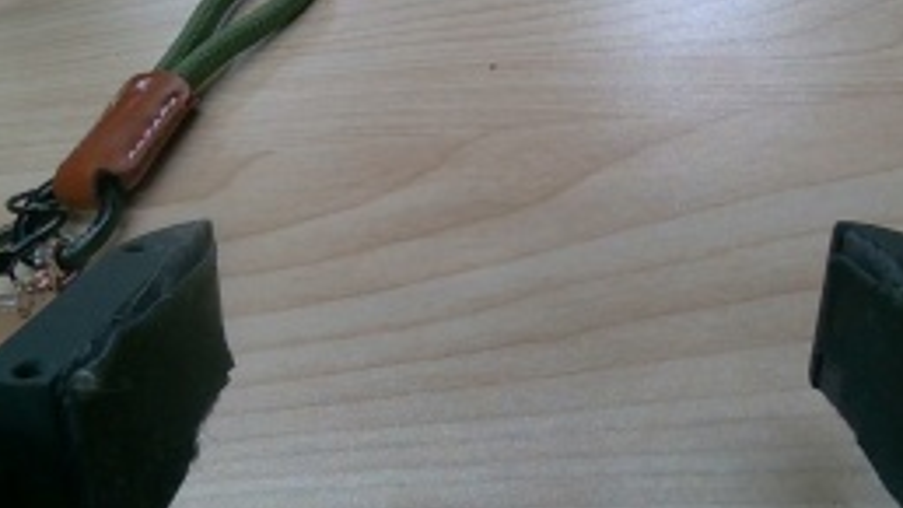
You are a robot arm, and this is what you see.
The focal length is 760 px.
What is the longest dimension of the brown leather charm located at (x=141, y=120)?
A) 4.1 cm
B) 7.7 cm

A) 4.1 cm

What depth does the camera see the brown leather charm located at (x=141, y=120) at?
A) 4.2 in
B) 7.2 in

B) 7.2 in

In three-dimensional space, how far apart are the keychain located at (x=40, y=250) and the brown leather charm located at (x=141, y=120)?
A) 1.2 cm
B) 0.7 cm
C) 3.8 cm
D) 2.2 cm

C) 3.8 cm

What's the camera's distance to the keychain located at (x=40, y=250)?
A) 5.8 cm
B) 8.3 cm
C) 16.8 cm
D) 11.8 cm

C) 16.8 cm

